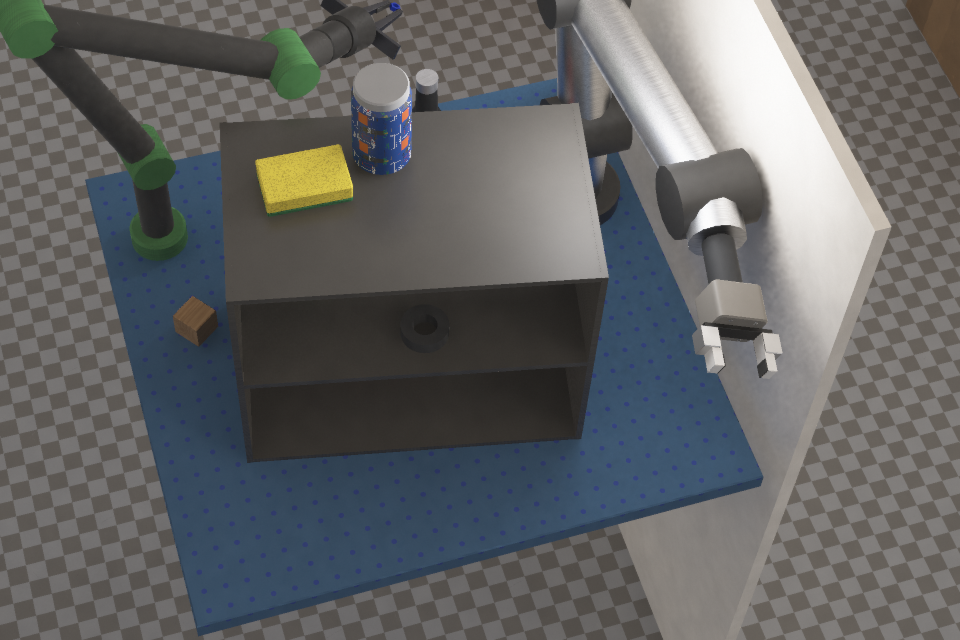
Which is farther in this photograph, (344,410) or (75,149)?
(75,149)

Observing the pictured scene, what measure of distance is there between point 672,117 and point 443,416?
20.39 inches

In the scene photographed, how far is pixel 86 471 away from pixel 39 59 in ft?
4.480

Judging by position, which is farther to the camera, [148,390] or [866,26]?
[866,26]

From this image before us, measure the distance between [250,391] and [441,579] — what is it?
3.099 feet

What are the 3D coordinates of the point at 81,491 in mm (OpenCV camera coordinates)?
(-737, 317, 3438)

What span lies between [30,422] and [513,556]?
0.949m

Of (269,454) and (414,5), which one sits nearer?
(269,454)

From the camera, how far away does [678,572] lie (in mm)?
3122

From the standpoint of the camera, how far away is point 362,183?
2.268 meters

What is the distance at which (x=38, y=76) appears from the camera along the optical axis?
398.5cm

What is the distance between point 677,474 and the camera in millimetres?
2500

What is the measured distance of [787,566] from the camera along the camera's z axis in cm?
341.0

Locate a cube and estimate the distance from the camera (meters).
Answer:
[195,321], 2.554 meters

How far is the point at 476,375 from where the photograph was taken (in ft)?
8.411

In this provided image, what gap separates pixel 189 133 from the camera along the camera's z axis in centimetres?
391.5

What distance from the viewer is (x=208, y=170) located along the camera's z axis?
275.3 centimetres

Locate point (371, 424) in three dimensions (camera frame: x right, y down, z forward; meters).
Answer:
(-0.147, 0.141, 2.514)
